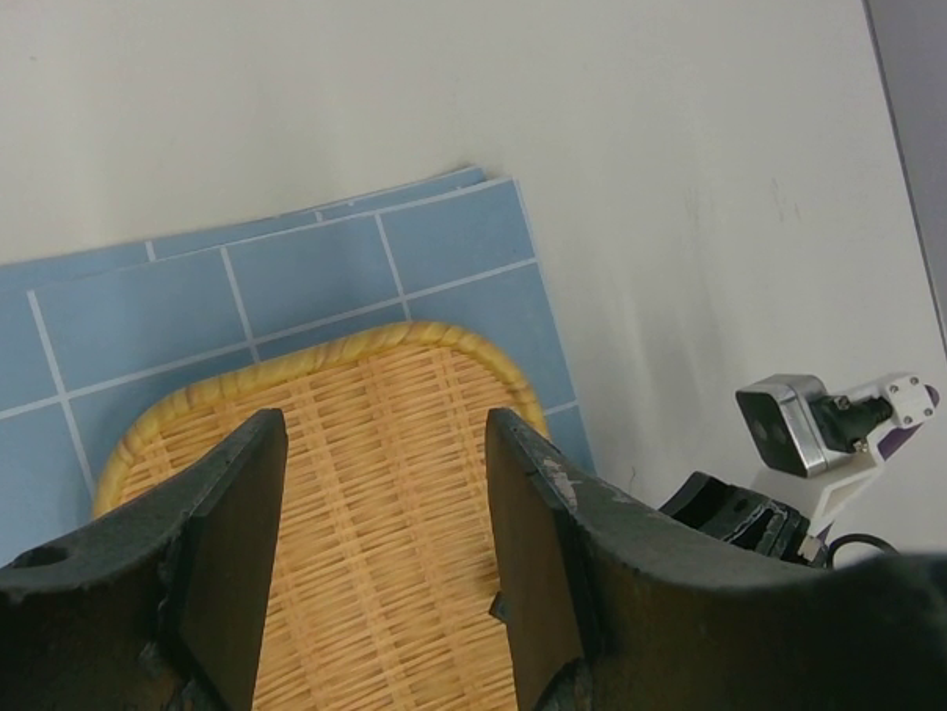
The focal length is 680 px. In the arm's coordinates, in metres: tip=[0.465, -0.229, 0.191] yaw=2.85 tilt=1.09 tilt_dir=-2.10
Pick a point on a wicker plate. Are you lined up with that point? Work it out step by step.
Wicker plate: at (384, 639)
Where the gripper would land if it went straight down: (230, 434)
Error right in the image ≈ 0.074 m
Error up in the image ≈ -0.096 m
Image right, in the arm's axes = (cos(yaw), sin(yaw)) = (cos(2.85), sin(2.85)) = (-0.958, 0.287)
Image up, in the arm's axes = (-sin(yaw), cos(yaw)) = (-0.287, -0.958)
Move = error right × image right + error up × image up = 0.074 × (-0.958, 0.287) + (-0.096) × (-0.287, -0.958) = (-0.043, 0.113) m
Target = tip + move = (0.465, -0.229) + (-0.043, 0.113) = (0.422, -0.116) m
Length of the move = √((-0.043)² + 0.113²) = 0.121 m
Lined up (within 0.02 m)? 0.121 ≥ 0.02, so no
